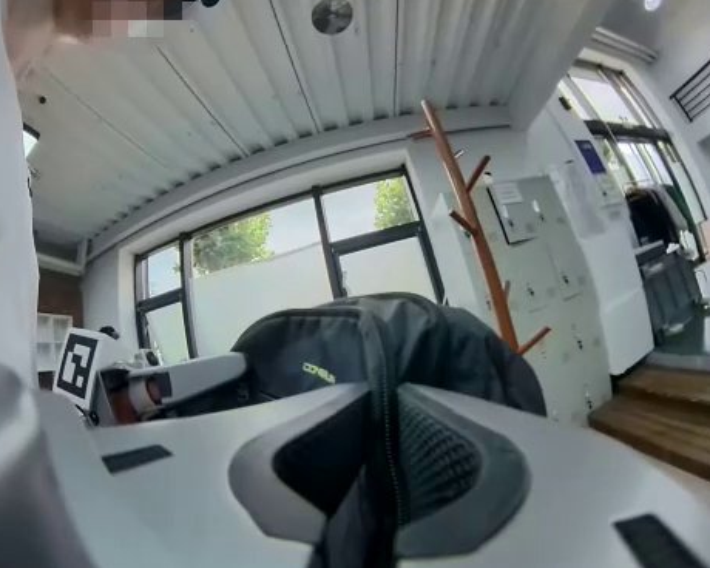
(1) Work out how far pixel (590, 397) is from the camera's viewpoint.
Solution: 104 cm
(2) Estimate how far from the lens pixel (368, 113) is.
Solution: 176 cm
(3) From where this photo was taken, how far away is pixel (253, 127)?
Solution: 168 cm
